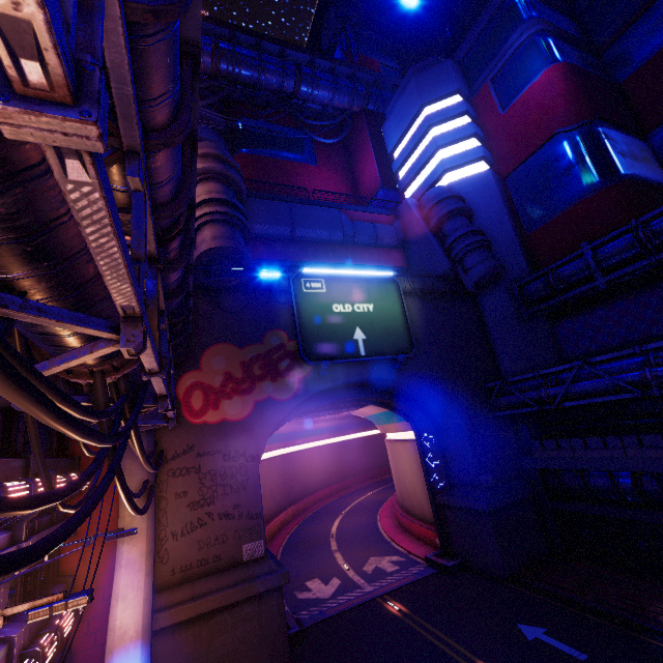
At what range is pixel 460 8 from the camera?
46.1 m

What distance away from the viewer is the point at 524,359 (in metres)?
23.2

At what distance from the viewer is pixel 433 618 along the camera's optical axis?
16266 mm

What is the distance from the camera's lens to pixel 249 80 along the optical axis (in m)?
32.9

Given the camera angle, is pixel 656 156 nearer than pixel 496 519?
No

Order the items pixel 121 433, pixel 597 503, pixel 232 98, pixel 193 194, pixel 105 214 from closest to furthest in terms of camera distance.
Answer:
pixel 105 214 → pixel 121 433 → pixel 193 194 → pixel 597 503 → pixel 232 98

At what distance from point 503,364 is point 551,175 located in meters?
13.9

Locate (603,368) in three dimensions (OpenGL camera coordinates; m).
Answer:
(14.05, -1.90, -17.12)

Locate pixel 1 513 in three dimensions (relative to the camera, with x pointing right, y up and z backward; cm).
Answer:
(-214, -118, -215)

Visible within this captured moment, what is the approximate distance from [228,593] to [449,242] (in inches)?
900

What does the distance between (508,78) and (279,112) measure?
80.8 feet

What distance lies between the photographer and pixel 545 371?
61.9 feet

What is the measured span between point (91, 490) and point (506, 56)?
37.2 meters

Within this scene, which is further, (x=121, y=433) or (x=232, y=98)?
(x=232, y=98)

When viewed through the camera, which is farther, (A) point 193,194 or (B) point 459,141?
(B) point 459,141

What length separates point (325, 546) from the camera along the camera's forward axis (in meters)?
29.4

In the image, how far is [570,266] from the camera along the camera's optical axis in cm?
2081

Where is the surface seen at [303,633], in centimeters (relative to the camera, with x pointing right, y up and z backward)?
(-146, -1546, -1697)

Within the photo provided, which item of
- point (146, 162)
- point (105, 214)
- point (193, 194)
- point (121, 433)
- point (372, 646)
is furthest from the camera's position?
point (372, 646)

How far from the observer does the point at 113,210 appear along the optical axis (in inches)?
82.8

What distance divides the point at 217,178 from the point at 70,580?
18782 millimetres

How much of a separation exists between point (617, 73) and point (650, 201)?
46.3 feet

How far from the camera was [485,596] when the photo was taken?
17.4m
